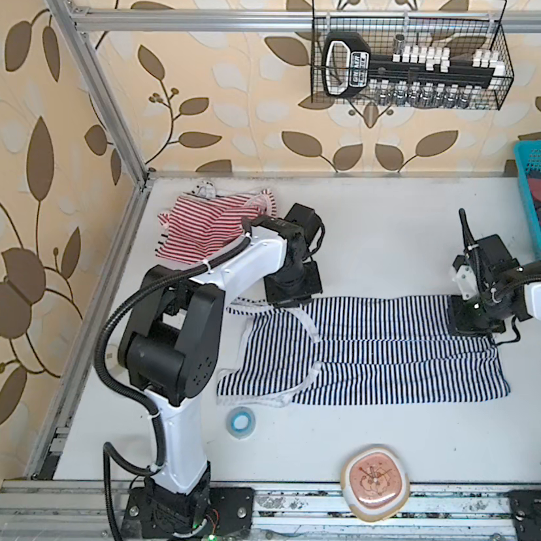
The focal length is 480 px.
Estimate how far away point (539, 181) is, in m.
1.183
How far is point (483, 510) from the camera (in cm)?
76.8
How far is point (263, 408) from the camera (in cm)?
86.6
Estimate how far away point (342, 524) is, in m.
0.751
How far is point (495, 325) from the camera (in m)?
0.790
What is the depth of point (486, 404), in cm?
86.6
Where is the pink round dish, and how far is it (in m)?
(376, 483), 0.760 m
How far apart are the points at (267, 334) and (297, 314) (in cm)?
7.0
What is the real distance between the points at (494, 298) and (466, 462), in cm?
32.4
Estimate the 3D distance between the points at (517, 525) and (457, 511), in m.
0.091
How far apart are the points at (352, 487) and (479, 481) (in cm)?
21.3
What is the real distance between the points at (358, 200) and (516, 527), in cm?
76.1
